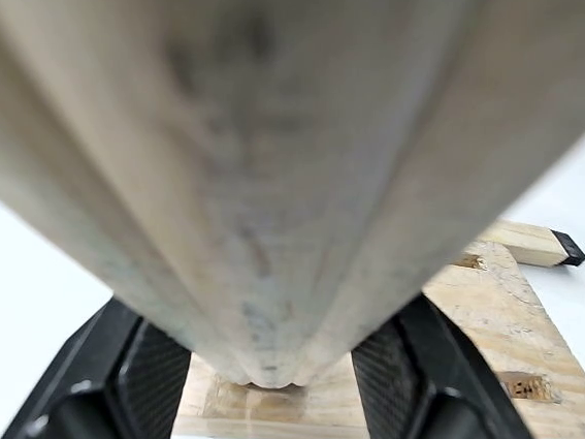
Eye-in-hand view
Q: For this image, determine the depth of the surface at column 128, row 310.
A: Roughly 6.2 centimeters from the viewpoint.
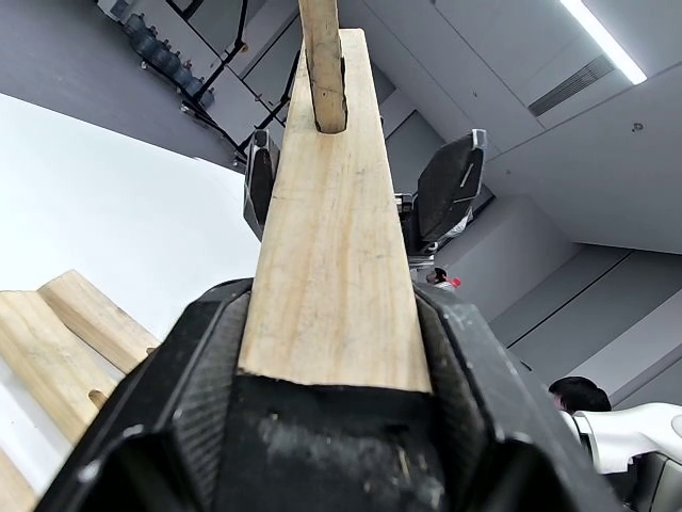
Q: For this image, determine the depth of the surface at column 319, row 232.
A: Roughly 9.6 centimeters from the viewpoint.
